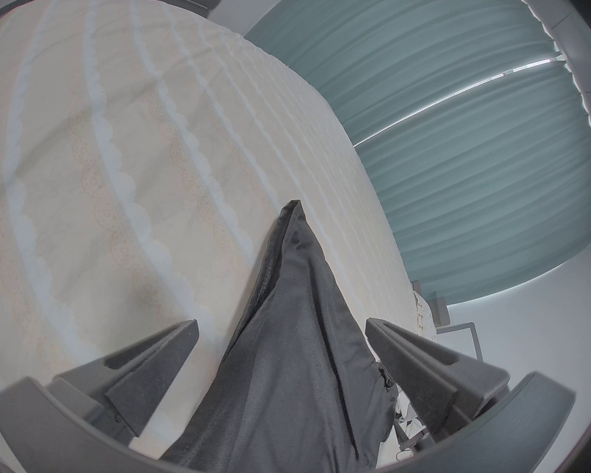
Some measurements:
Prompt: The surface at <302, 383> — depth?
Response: about 155 millimetres

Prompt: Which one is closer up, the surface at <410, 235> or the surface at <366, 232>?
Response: the surface at <366, 232>

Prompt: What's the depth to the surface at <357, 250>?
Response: about 425 millimetres

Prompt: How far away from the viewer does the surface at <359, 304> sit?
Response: about 347 millimetres

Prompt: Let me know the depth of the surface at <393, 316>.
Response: about 559 millimetres

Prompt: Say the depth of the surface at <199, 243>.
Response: about 135 millimetres

